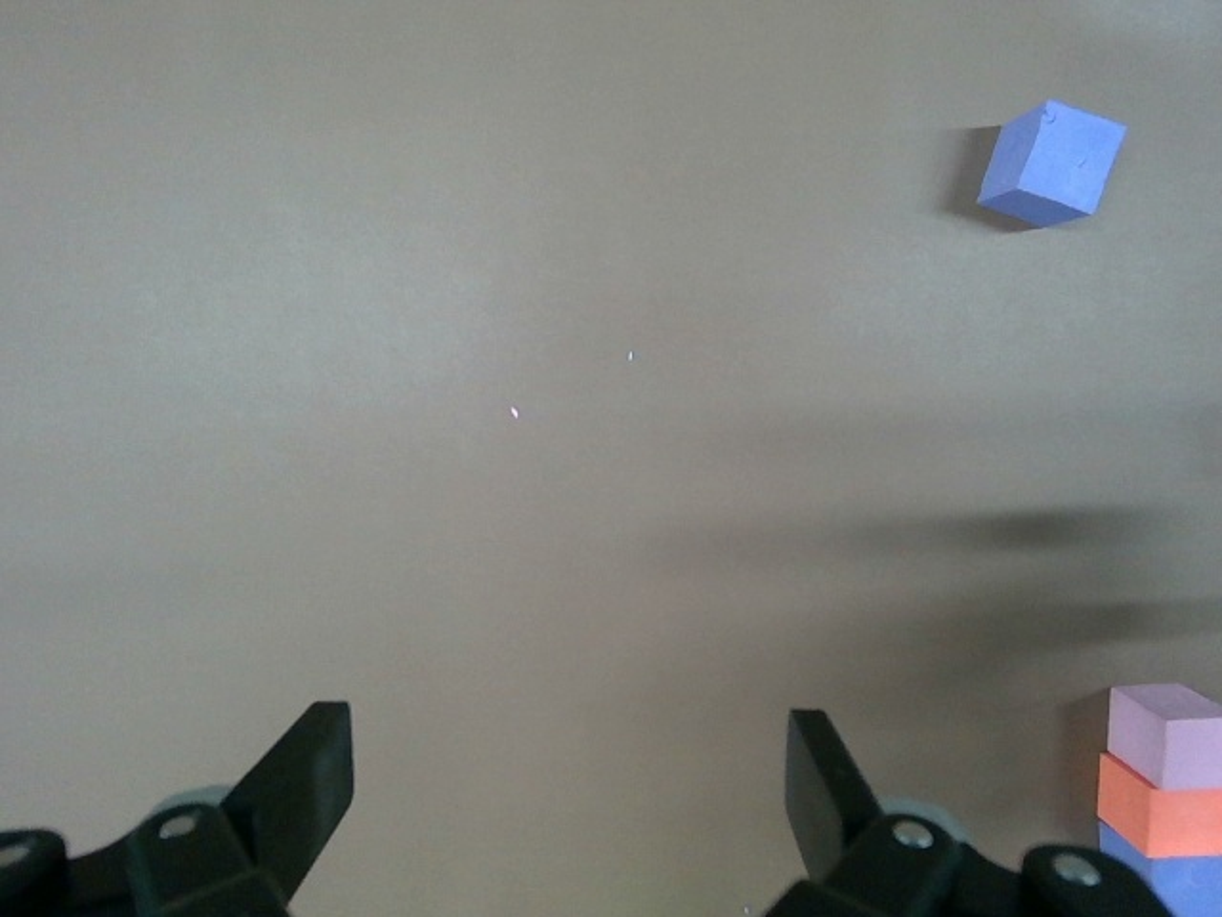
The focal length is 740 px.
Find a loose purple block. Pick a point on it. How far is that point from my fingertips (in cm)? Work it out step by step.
Where the fingertips would meet: at (570, 746), depth ≈ 16.4 cm
Loose purple block: at (1051, 161), depth ≈ 50.9 cm
Forward = object depth - fingertip depth = 50.9 - 16.4 = 34.5 cm
Right of the fingertips ≈ 31.2 cm
Down from the fingertips ≈ -27.4 cm
Distance = √(forward² + right² + down²) = √(34.5² + 31.2² + (-27.4)²) = 54.0 cm
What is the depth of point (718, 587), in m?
0.607
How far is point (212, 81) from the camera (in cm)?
54.0
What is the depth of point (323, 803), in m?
0.137
